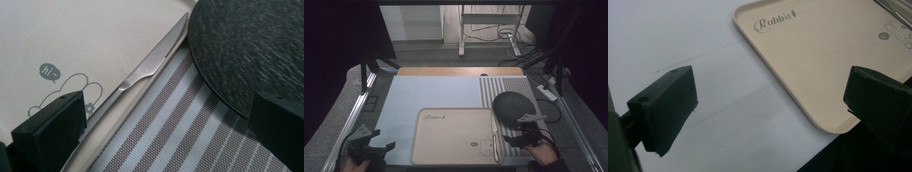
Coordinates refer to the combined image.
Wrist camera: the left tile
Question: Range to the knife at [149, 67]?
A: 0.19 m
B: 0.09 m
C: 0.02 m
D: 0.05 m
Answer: A: 0.19 m

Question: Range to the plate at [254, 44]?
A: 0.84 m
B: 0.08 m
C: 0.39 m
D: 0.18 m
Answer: D: 0.18 m

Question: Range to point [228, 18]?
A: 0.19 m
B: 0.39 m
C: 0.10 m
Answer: A: 0.19 m

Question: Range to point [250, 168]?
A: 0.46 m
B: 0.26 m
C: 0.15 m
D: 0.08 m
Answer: C: 0.15 m

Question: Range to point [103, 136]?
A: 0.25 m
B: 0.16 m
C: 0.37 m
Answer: B: 0.16 m

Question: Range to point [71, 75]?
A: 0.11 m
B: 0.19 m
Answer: B: 0.19 m

